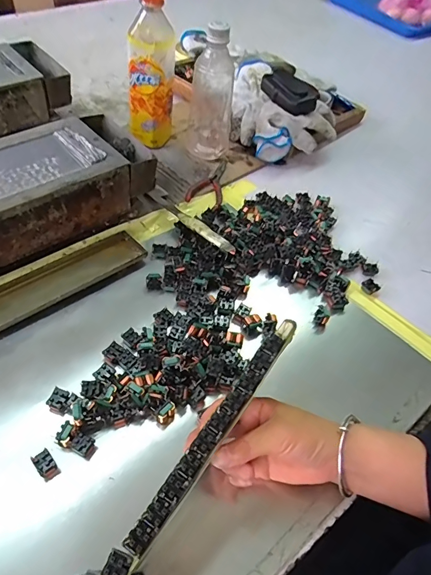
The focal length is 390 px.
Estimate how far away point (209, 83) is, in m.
0.564
